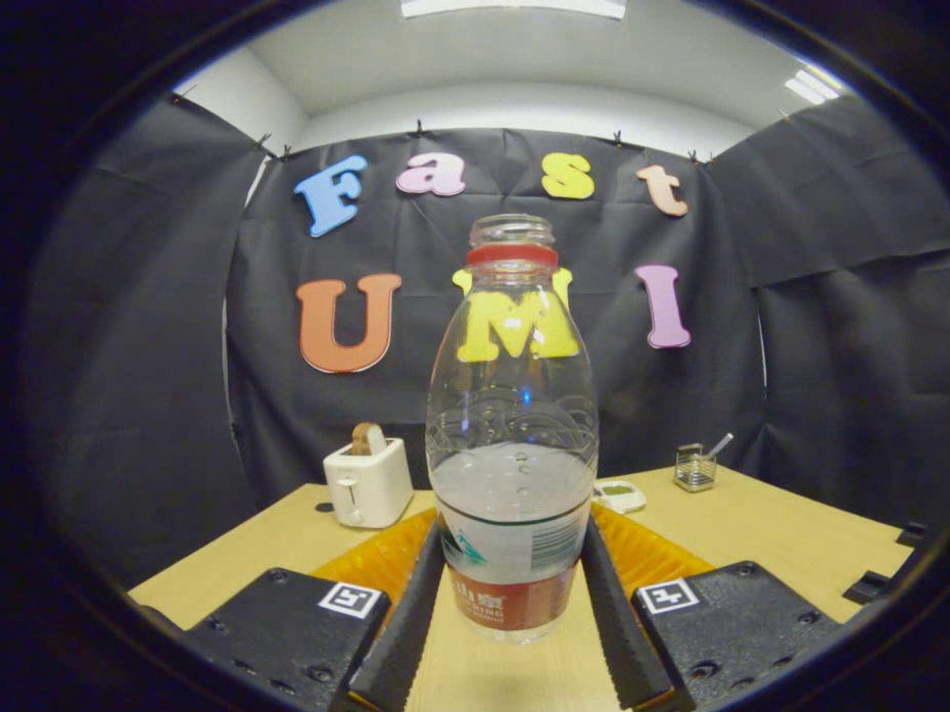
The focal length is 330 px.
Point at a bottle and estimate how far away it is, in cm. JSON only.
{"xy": [511, 396], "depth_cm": 9.6}
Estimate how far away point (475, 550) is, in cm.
9.9
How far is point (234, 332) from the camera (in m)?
0.699
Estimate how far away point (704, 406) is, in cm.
90.3
